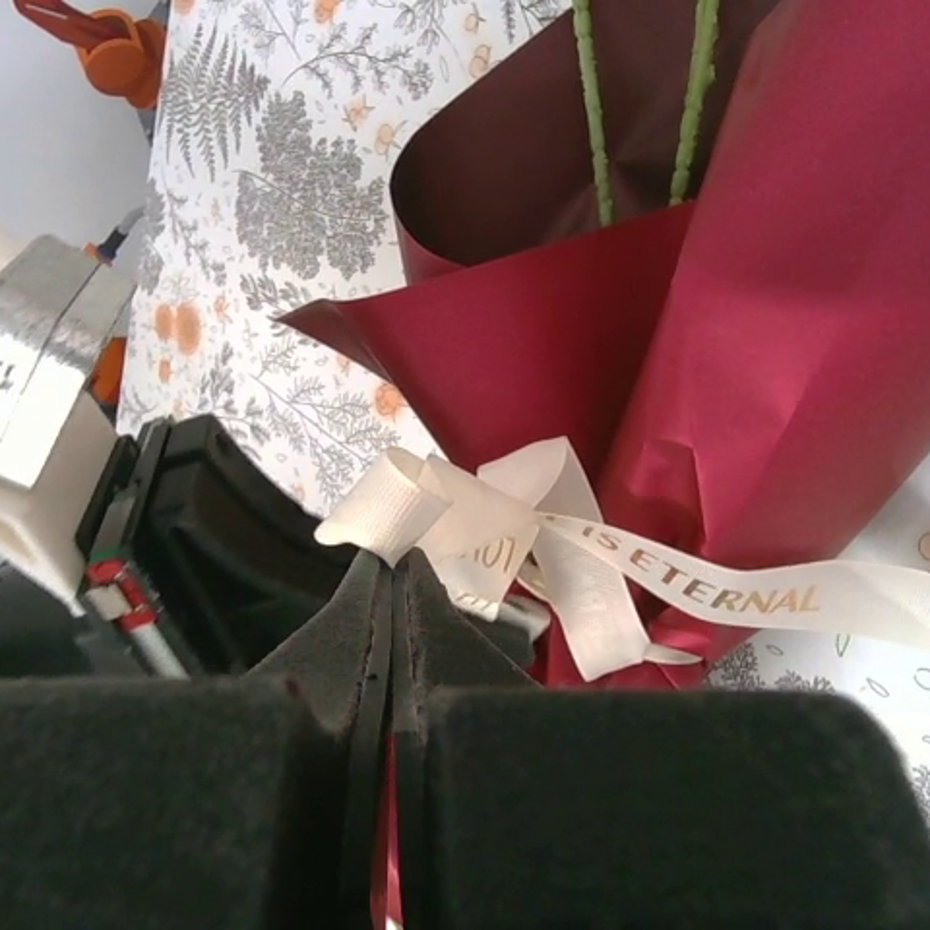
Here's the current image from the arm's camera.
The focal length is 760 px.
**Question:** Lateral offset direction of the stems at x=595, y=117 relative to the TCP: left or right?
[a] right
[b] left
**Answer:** a

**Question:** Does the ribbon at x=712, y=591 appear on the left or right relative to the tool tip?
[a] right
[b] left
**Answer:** a

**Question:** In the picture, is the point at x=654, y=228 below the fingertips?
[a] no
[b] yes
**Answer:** a

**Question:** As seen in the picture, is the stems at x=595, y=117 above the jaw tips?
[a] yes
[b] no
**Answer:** a

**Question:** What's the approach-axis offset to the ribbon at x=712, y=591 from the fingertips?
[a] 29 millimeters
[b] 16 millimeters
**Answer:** a

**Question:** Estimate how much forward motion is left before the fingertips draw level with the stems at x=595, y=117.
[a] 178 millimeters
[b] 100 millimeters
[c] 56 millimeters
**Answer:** a

